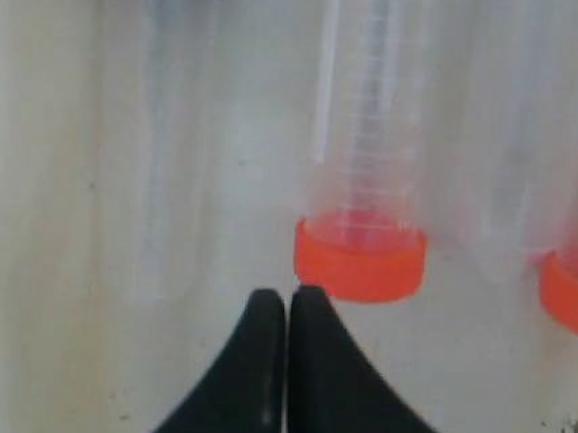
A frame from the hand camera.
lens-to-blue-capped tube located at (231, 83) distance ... No blue-capped tube in view
estimated 3D distance, the spot at pixel (413, 267) to the capped tubes located at (366, 134) ... 4.0 centimeters
